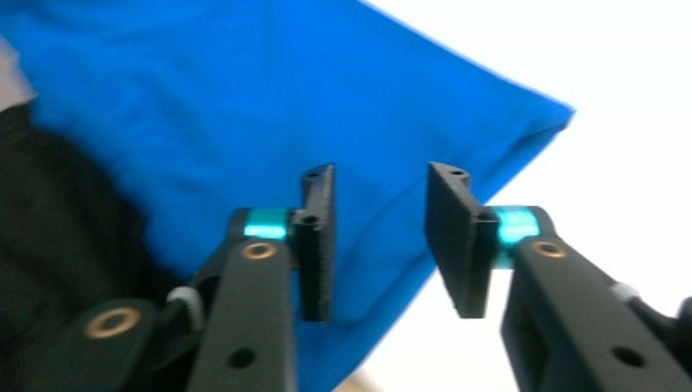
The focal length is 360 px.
Depth reading at the surface at [216, 164]? (in cm) A rough figure will do. Answer in a sentence. -> It's roughly 18 centimeters from the lens.
In terms of distance to the camera, which is greater: the surface at [44, 17] or the surface at [436, 182]? Answer in a sentence. -> The farther one is the surface at [44, 17].
For this image, determine the depth of the surface at [134, 249]. (in cm) A rough figure will do. Answer in a sentence. -> I'd estimate 31 centimeters.
whats closer to the camera the surface at [516, 283] or the surface at [640, 222]
Answer in a sentence. -> The surface at [516, 283] is nearer.
Tell me how far into the scene the surface at [250, 247] sits, measured from the camera. (in cm) A rough figure will do. Tell me briefly. -> Maybe 7 centimeters.
Estimate the distance that separates the surface at [134, 249] and the surface at [516, 283]. (in cm) A rough figure will do. Tell me briefly. -> Approximately 33 centimeters.
